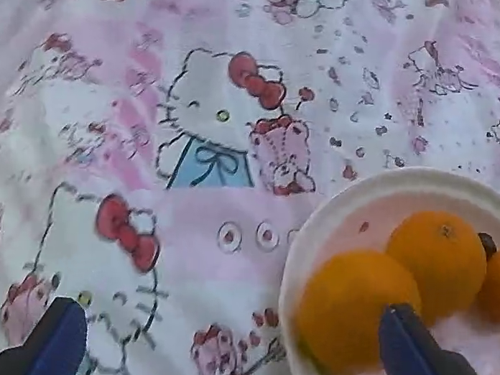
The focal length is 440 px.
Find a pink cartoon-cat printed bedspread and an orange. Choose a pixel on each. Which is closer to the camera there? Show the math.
Pink cartoon-cat printed bedspread: pixel (197, 38), depth ≈ 35.4 cm
Orange: pixel (345, 300), depth ≈ 19.7 cm
Depths: 19.7 < 35.4
Closer to the camera: orange
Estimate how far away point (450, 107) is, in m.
0.33
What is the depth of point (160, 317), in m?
0.22
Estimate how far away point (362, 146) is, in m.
0.30
